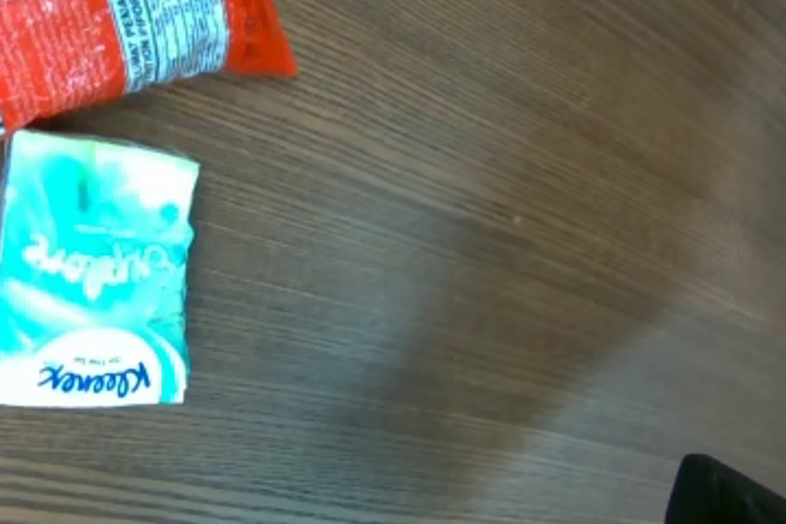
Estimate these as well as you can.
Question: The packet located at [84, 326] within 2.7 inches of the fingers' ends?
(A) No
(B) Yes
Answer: (A)

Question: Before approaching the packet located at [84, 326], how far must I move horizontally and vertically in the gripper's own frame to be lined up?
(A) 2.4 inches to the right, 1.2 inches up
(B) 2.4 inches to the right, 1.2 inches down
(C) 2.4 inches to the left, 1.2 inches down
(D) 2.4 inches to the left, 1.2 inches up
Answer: (C)

